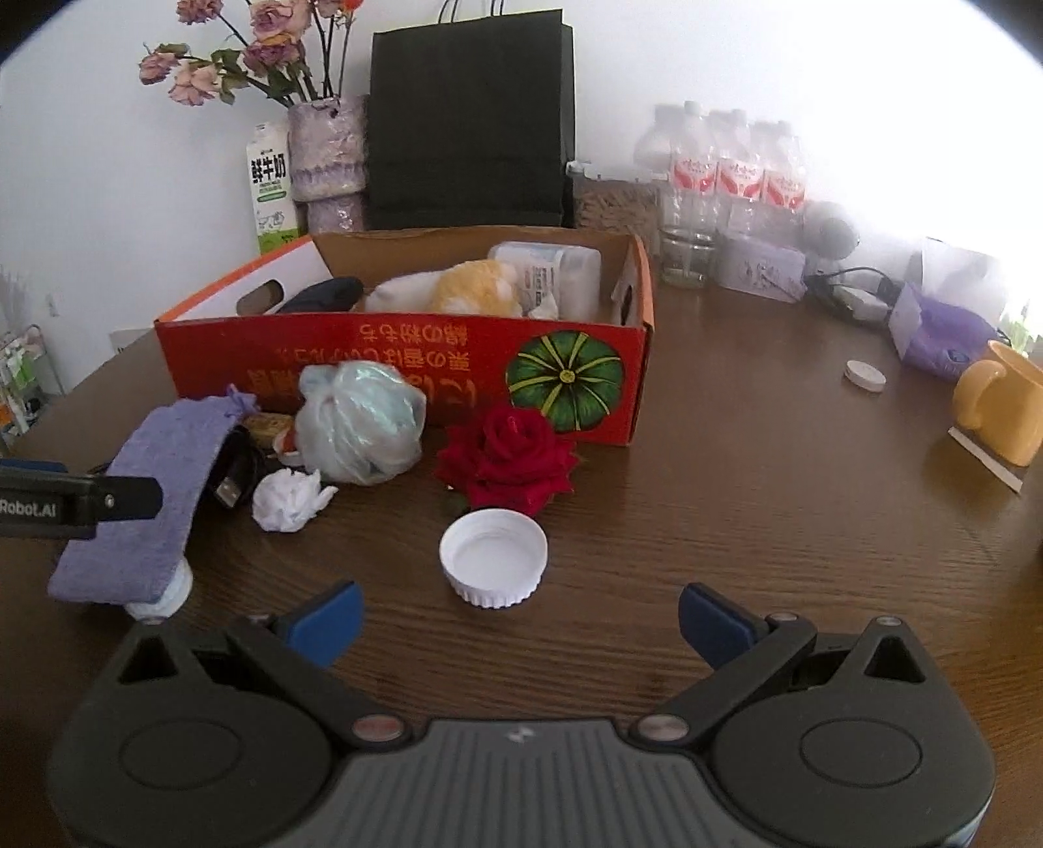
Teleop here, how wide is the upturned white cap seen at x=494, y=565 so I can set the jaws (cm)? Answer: 4.1
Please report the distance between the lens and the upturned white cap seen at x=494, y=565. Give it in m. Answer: 0.185
